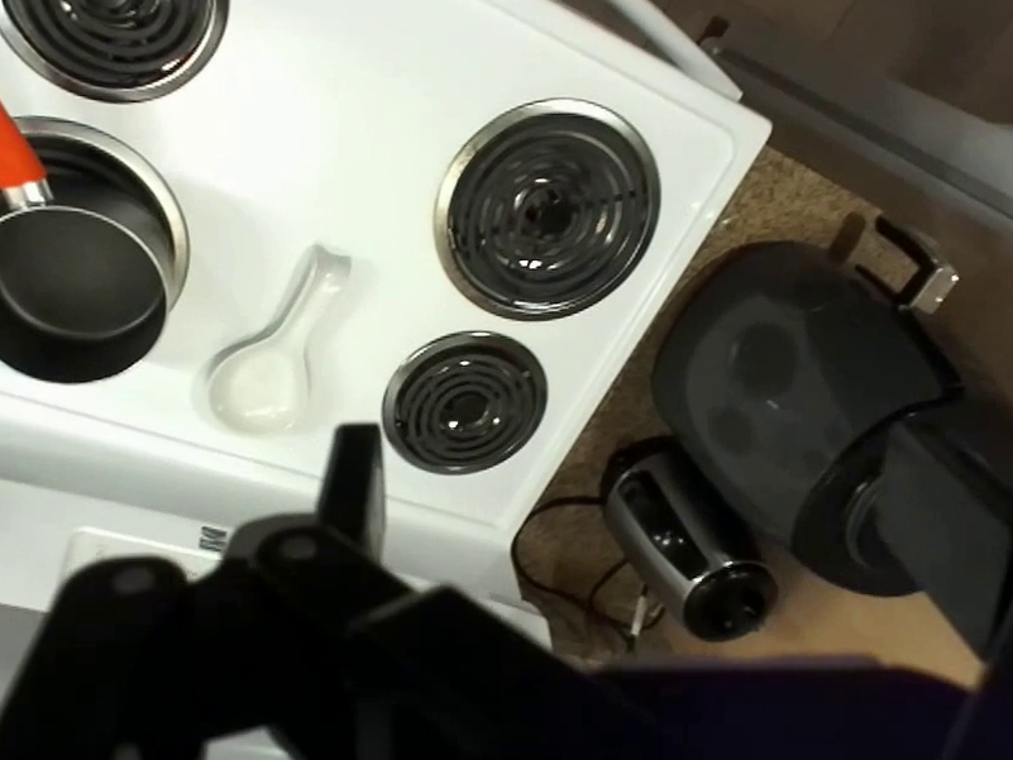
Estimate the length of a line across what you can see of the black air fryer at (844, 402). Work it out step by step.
True size ≈ 26.5 cm
Endpoints: (734, 509), (922, 328)
Apparent size = sqrt((922 - 734)^2 + (509 - 328)^2) = 261 px
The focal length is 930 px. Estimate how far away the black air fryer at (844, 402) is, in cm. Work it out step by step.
Distance from the camera = focal length * true size / apparent size = 930 * 26.5 / 261 = 94.4 cm
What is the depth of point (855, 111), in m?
1.435
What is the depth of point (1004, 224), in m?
1.098
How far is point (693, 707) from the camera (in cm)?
9.1
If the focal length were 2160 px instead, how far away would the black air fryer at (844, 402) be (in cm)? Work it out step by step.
Distance from the camera = focal length * true size / apparent size = 2160 * 26.5 / 261 = 219.3 cm
